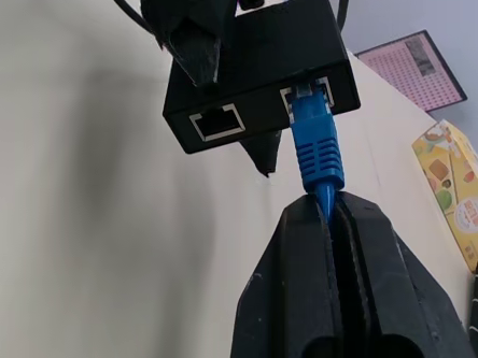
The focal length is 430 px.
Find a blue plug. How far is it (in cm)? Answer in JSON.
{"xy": [314, 139], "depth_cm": 10.5}
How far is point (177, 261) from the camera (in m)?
0.219
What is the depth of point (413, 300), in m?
0.063
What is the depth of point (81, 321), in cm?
17.0
